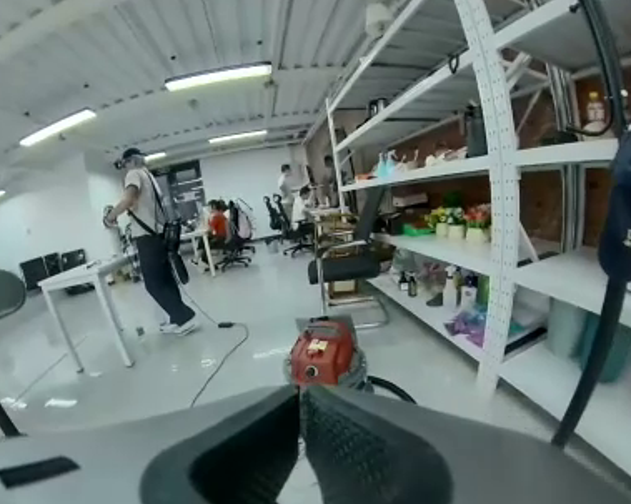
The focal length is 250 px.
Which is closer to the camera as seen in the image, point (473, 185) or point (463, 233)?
point (463, 233)

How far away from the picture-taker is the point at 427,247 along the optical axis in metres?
1.411

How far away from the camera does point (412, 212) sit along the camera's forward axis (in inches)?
83.19

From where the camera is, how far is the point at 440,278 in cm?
194.8

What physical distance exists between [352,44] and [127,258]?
11.819 feet

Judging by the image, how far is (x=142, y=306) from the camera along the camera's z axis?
2.908m

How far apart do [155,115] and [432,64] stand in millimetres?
4390

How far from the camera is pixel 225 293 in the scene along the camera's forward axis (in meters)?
3.031

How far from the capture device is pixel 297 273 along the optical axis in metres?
3.480

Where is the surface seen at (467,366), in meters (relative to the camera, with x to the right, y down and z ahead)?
(0.842, 0.623, 1.205)

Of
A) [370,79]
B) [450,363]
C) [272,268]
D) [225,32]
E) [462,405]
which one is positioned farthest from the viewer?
[272,268]

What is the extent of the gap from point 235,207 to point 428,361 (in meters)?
3.756

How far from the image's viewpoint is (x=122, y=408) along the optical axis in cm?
109.0

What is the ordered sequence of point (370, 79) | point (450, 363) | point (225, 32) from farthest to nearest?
point (225, 32), point (370, 79), point (450, 363)

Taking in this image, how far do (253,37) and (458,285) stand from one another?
3.236m

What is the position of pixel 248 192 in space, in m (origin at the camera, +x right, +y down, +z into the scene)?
(-1.595, -1.460, 5.882)

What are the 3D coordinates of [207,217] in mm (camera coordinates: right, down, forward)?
(-1843, -611, 4070)

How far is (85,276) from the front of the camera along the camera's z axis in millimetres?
1352

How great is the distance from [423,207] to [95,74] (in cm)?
396.5

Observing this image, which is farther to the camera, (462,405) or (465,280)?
(465,280)

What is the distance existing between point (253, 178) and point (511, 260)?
5.731 m

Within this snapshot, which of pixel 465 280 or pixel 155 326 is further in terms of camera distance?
pixel 155 326

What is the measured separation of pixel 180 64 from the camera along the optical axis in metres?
2.514
